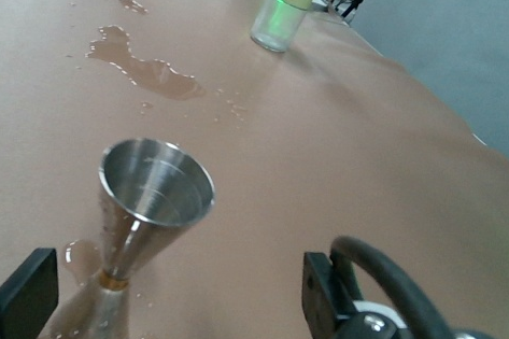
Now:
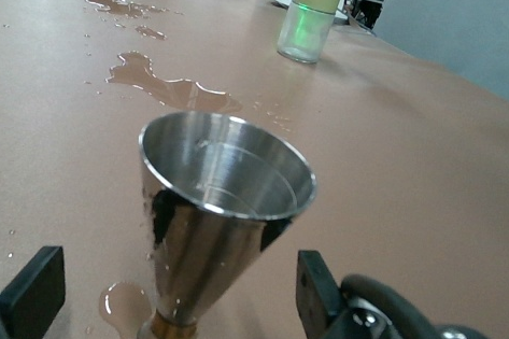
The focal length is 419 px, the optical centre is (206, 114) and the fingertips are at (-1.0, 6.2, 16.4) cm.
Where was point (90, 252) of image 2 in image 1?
[59, 213]
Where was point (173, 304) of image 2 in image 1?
[114, 266]
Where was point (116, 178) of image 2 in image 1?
[85, 151]
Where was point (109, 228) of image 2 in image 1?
[75, 195]
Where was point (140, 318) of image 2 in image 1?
[92, 267]
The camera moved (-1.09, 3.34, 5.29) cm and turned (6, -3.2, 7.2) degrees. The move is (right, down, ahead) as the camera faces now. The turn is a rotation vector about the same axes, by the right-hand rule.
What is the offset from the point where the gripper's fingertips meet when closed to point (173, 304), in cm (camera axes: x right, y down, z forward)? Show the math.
Match in image 1: (114, 266)
Lens distortion: small, but there's too little parallax to triangulate reliably
Depth ≈ 12.2 cm
Right of the camera = (x - centre x) * depth / focal length = (173 - 206) * 12.2 / 419 = -1.0 cm
Down from the camera = (y - centre y) * depth / focal length = (304 - 114) * 12.2 / 419 = 5.5 cm
From the fingertips = (right, down, depth) - fingertips = (-1.0, 5.5, 12.2) - (-1.0, 6.2, 16.4) = (0.0, -0.7, -4.2) cm
Would the fingertips close on that exact spot? maybe
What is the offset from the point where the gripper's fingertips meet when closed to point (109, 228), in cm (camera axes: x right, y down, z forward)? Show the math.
Match in image 1: (75, 195)
Lens distortion: small
Corrected for the turn = (75, 195) rotated by (-6, 3.2, -7.2) degrees = (111, 255)
Shift in y = 255 - 228 = 27 px
Pixels from centre = 255 - 114 = 141 px
Depth = (focal length * move down - pixels from centre * move ahead) / shift = (419 * 3.34 - 141 * 5.29) / 27 = (1399.46 - 745.89) / 27 = 653.57 / 27 = 24.2 cm
Right of the camera = (x - centre x) * depth / focal length = (109 - 206) * 24.2 / 419 = -5.6 cm
Down from the camera = (y - centre y) * depth / focal length = (228 - 114) * 24.2 / 419 = 6.6 cm
From the fingertips = (right, down, depth) - fingertips = (-5.6, 6.6, 24.2) - (-1.0, 6.2, 16.4) = (-4.6, 0.4, 7.8) cm
Would the fingertips close on that exact spot? no
